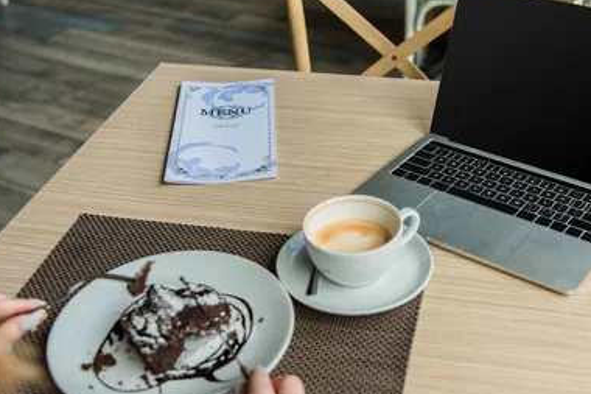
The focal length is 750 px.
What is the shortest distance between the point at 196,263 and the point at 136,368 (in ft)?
0.48

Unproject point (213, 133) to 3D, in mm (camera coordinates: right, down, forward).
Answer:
(-112, -87, 1045)

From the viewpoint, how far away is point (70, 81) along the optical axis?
9.62 ft

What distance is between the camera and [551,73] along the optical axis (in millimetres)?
892

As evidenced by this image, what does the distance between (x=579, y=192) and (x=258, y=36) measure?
2464mm

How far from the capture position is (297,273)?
777 mm

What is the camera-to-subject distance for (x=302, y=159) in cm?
98

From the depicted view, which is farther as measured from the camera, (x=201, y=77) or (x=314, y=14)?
(x=314, y=14)

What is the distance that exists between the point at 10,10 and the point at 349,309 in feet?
10.9

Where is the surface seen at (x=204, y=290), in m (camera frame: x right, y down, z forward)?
(-0.09, 0.09, 0.73)

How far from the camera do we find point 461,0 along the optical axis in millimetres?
946

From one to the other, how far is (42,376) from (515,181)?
0.56 m

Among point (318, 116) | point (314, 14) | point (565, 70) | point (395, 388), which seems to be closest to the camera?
point (395, 388)

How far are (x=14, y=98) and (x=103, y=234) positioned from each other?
214 cm

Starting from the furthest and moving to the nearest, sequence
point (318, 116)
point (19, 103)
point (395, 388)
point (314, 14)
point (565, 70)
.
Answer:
point (314, 14) → point (19, 103) → point (318, 116) → point (565, 70) → point (395, 388)

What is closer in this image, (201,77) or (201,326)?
(201,326)

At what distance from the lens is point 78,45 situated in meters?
3.23

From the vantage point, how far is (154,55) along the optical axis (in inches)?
122

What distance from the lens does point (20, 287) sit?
0.81 metres

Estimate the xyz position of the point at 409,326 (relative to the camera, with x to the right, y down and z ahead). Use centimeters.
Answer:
(11, 12, 71)

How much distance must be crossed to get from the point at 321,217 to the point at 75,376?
28cm

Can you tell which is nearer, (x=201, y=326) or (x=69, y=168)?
(x=201, y=326)

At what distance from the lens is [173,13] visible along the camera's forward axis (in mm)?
3491
